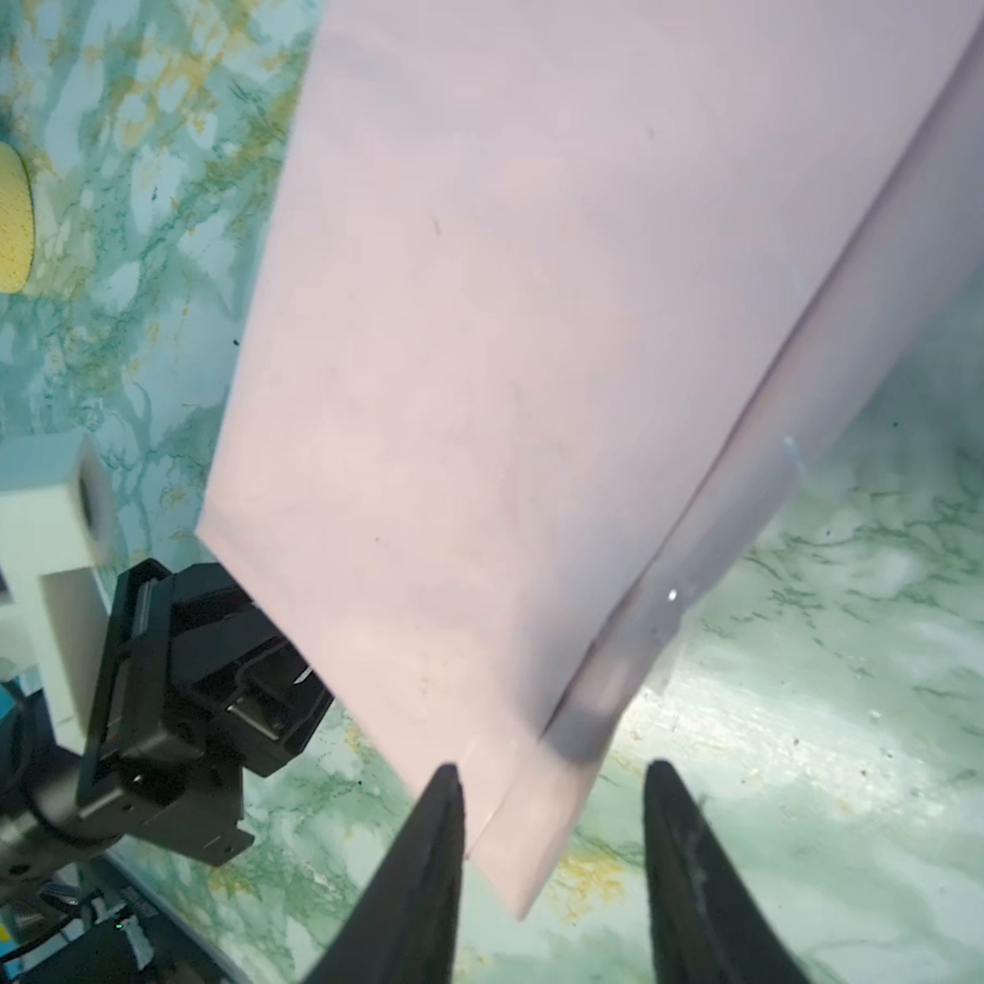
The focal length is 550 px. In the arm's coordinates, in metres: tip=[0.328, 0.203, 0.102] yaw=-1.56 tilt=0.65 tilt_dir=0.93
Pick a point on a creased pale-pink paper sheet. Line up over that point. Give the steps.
Creased pale-pink paper sheet: pixel (629, 227)
Going straight down, the gripper lands at: (586, 745)
Offset right in the picture ≈ 0.010 m
Offset up in the picture ≈ 0.089 m
Picture right, in the arm's axes = (cos(yaw), sin(yaw)) = (cos(-1.56), sin(-1.56)) = (0.011, -1.000)
Picture up, in the arm's axes = (-sin(yaw), cos(yaw)) = (1.000, 0.011)
Move = offset right × picture right + offset up × picture up = 0.010 × (0.011, -1.000) + 0.089 × (1.000, 0.011) = (0.089, -0.009) m
New position = tip + move = (0.328, 0.203) + (0.089, -0.009) = (0.417, 0.194) m
Distance to move = √(0.089² + (-0.009)²) = 0.089 m
Lined up to begin with (within 0.02 m)? 0.089 ≥ 0.02, so no
